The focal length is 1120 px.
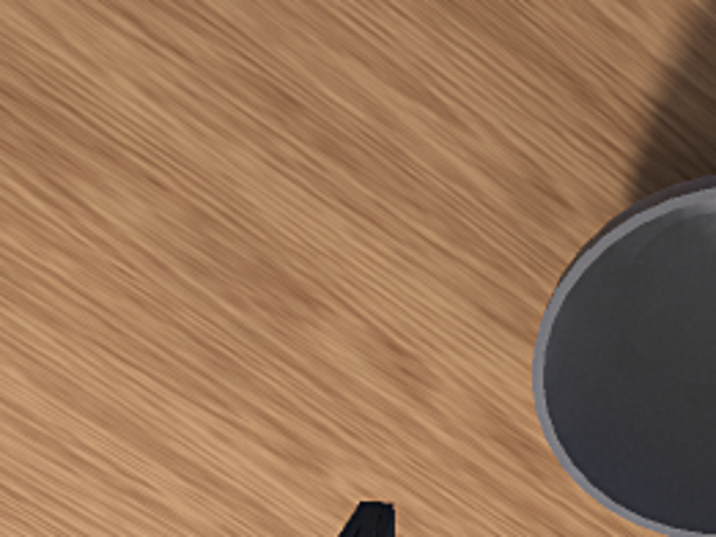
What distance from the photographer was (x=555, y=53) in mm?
300

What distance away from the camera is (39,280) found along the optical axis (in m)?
0.359

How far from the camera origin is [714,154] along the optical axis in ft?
1.003

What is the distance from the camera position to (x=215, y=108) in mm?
323

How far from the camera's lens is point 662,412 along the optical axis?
33.4 cm
